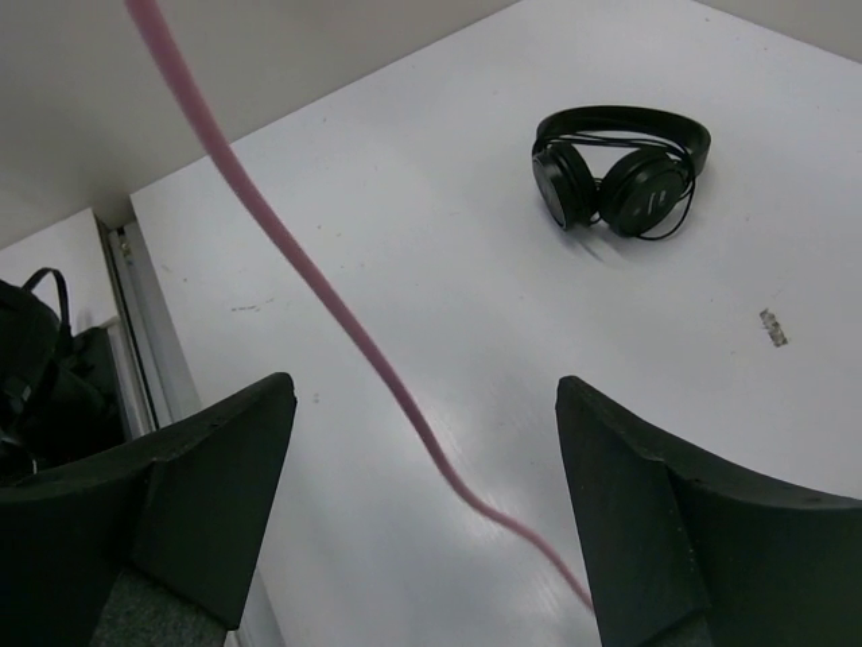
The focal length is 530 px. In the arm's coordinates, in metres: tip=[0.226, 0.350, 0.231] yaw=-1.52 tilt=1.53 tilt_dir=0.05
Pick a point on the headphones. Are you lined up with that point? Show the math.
Headphones: at (644, 185)
Going straight down, the gripper lands at: (499, 566)
Gap right in the image ≈ 0.132 m
Gap up in the image ≈ 0.245 m
Image right, in the arm's axes = (cos(yaw), sin(yaw)) = (cos(-1.52), sin(-1.52)) = (0.051, -0.999)
Image up, in the arm's axes = (-sin(yaw), cos(yaw)) = (0.999, 0.051)
Move = gap right * image right + gap up * image up = 0.132 * (0.051, -0.999) + 0.245 * (0.999, 0.051) = (0.251, -0.119) m
New position = tip + move = (0.226, 0.350) + (0.251, -0.119) = (0.477, 0.231) m
Distance to move = sqrt(0.251^2 + (-0.119)^2) = 0.278 m
Lined up (within 0.02 m)? 0.278 >= 0.02, so no
